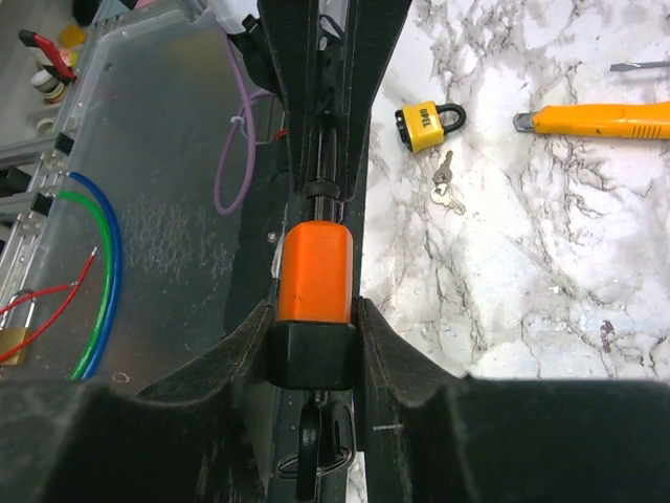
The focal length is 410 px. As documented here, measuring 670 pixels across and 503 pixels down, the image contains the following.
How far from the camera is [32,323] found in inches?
22.16

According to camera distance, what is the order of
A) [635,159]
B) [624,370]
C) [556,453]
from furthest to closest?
[635,159] > [624,370] > [556,453]

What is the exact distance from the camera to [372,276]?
0.410 meters

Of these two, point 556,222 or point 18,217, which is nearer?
point 556,222

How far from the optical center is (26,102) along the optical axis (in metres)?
2.092

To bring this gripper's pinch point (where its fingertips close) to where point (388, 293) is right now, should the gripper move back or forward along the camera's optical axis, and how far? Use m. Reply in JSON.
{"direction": "forward", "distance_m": 0.248}

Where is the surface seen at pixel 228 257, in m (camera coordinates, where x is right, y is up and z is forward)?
(-0.129, -0.003, 0.484)

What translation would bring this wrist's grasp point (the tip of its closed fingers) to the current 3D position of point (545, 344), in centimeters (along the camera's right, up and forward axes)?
(17.5, -5.3, 18.2)

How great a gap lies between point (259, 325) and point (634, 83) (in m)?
0.440

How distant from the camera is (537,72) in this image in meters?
0.422

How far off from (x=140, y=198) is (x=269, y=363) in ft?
1.831

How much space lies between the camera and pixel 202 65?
64.1 cm

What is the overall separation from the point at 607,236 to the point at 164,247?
489 millimetres

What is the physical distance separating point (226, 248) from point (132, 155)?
0.271 m

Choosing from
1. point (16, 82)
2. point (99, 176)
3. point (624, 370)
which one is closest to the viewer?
point (624, 370)

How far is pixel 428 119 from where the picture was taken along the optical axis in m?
0.420

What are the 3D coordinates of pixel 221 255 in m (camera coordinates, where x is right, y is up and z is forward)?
(-0.139, -0.001, 0.489)

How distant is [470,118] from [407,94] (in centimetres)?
8.4

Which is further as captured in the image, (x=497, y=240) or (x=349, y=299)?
(x=497, y=240)

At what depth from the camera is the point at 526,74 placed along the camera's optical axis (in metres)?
0.427

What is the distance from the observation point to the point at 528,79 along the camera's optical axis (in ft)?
1.391

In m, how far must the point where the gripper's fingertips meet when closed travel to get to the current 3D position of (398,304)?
0.251

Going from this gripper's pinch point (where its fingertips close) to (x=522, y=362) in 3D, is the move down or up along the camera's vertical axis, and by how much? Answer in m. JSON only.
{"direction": "down", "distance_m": 0.068}

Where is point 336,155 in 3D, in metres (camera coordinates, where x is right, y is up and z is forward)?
(-0.001, 0.031, 0.127)

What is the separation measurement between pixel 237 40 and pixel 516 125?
29.0 cm

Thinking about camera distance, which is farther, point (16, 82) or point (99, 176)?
point (16, 82)

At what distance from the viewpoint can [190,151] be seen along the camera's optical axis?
578 millimetres
